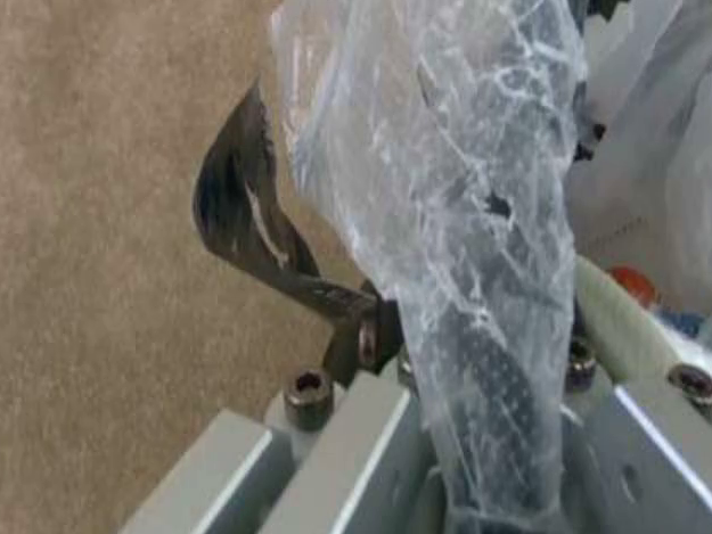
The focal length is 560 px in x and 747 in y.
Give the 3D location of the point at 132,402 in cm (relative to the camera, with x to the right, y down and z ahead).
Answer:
(-17.0, 7.7, 45.0)

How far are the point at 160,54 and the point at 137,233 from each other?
0.142m

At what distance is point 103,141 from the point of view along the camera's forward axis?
20.06 inches

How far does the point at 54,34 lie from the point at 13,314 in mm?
203

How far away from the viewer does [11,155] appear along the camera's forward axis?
0.494 m

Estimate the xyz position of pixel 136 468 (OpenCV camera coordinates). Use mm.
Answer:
(-161, 112, 437)

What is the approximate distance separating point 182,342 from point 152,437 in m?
0.059

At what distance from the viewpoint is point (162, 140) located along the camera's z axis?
517 mm

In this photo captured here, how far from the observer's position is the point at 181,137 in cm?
52.1

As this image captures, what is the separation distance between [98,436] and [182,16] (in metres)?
0.304

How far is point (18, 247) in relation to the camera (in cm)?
47.3

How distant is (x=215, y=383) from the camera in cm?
46.1

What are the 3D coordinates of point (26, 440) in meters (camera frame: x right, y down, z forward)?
(-0.238, 0.094, 0.434)

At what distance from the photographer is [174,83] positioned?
1.759 ft

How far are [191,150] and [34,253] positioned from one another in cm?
13.8

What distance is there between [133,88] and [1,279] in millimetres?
163

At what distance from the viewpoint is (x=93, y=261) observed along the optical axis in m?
0.478

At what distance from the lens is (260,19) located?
1.862 feet
